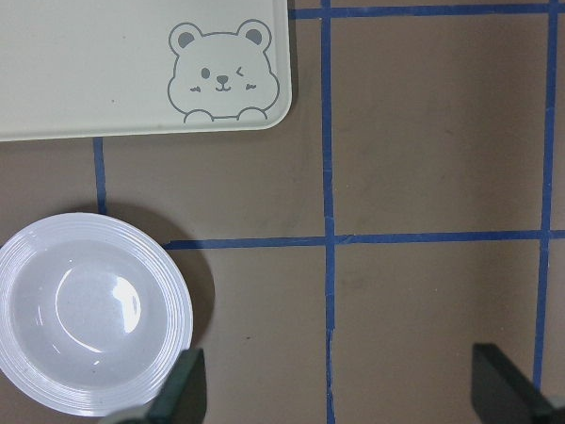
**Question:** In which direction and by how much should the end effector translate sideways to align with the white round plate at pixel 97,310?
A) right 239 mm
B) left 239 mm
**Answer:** B) left 239 mm

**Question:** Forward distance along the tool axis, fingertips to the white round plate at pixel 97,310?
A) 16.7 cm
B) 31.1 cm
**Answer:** B) 31.1 cm

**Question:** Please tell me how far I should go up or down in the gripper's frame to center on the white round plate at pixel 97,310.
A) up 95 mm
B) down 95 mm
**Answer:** B) down 95 mm

